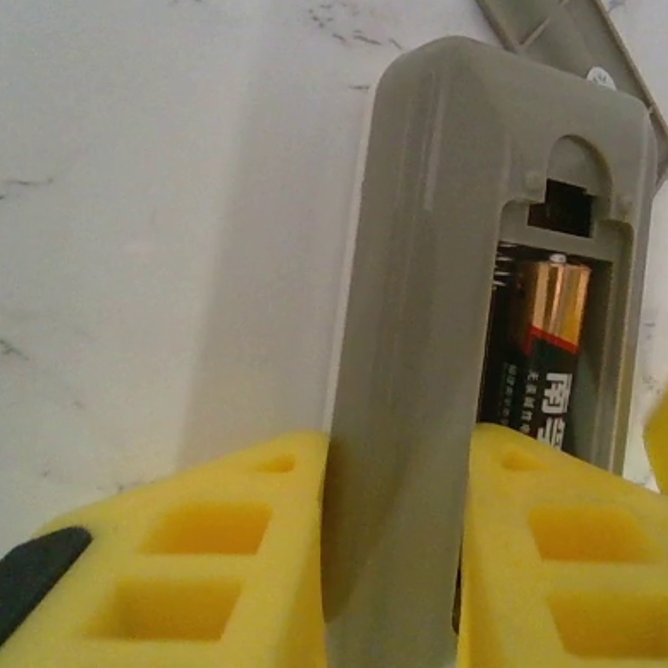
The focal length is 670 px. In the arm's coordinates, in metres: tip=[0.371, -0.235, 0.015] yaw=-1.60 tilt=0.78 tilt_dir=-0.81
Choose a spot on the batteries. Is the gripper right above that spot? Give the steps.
Batteries: pixel (543, 362)
Going straight down, the gripper lands at: (393, 463)
Error right in the picture ~ 0.017 m
Error up in the picture ~ 0.014 m
Picture right, in the arm's axes = (cos(yaw), sin(yaw)) = (cos(-1.60), sin(-1.60)) = (-0.029, -1.000)
Picture up, in the arm's axes = (-sin(yaw), cos(yaw)) = (1.000, -0.029)
Move = error right * picture right + error up * picture up = 0.017 * (-0.029, -1.000) + 0.014 * (1.000, -0.029) = (0.014, -0.017) m
Target = tip + move = (0.371, -0.235) + (0.014, -0.017) = (0.385, -0.252) m
Distance to move = sqrt(0.014**2 + (-0.017)**2) = 0.022 m
Lined up (within 0.02 m)? 0.022 >= 0.02, so no
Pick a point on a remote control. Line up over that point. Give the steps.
Remote control: pixel (432, 292)
Going straight down, the gripper lands at: (393, 463)
Error right in the picture ~ -0.002 m
Error up in the picture ~ 0.025 m
Picture right, in the arm's axes = (cos(yaw), sin(yaw)) = (cos(-1.60), sin(-1.60)) = (-0.029, -1.000)
Picture up, in the arm's axes = (-sin(yaw), cos(yaw)) = (1.000, -0.029)
Move = error right * picture right + error up * picture up = -0.002 * (-0.029, -1.000) + 0.025 * (1.000, -0.029) = (0.025, 0.001) m
Target = tip + move = (0.371, -0.235) + (0.025, 0.001) = (0.396, -0.234) m
Distance to move = sqrt(0.025**2 + 0.001**2) = 0.025 m
Lined up already (within 0.02 m)? 0.025 >= 0.02, so no
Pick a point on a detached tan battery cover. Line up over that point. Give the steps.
Detached tan battery cover: pixel (578, 17)
Going straight down, the gripper lands at: (393, 463)
Error right in the picture ~ 0.043 m
Error up in the picture ~ 0.073 m
Picture right, in the arm's axes = (cos(yaw), sin(yaw)) = (cos(-1.60), sin(-1.60)) = (-0.029, -1.000)
Picture up, in the arm's axes = (-sin(yaw), cos(yaw)) = (1.000, -0.029)
Move = error right * picture right + error up * picture up = 0.043 * (-0.029, -1.000) + 0.073 * (1.000, -0.029) = (0.072, -0.045) m
Target = tip + move = (0.371, -0.235) + (0.072, -0.045) = (0.443, -0.280) m
Distance to move = sqrt(0.072**2 + (-0.045)**2) = 0.085 m
Lined up already (within 0.02 m)? 0.085 >= 0.02, so no
